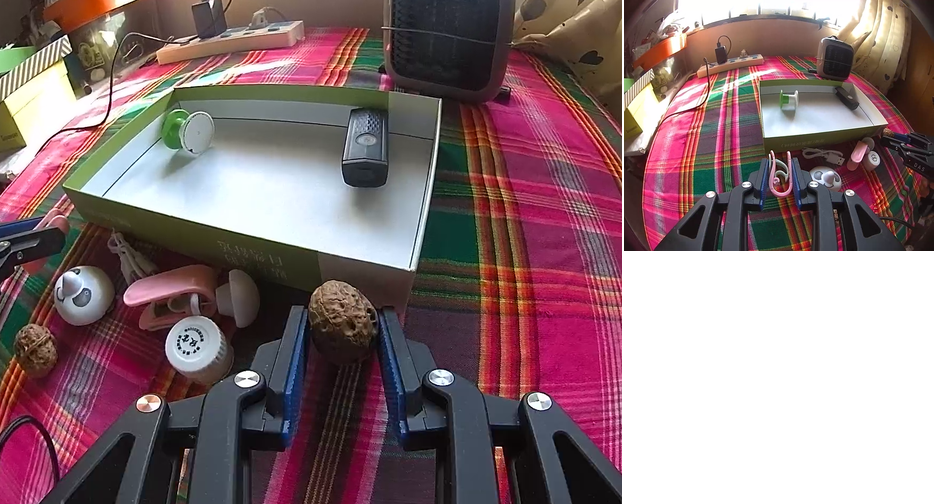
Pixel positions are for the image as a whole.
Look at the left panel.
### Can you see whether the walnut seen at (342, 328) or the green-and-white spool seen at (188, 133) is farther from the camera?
The green-and-white spool

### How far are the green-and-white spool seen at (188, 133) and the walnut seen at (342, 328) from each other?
Roughly 193 mm

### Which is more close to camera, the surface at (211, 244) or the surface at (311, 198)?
The surface at (211, 244)

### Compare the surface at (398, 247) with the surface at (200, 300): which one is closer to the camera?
The surface at (200, 300)

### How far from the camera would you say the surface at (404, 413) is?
Roughly 71 mm

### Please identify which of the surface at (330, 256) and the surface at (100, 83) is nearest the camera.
The surface at (330, 256)

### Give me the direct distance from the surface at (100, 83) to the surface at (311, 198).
Roughly 596 mm

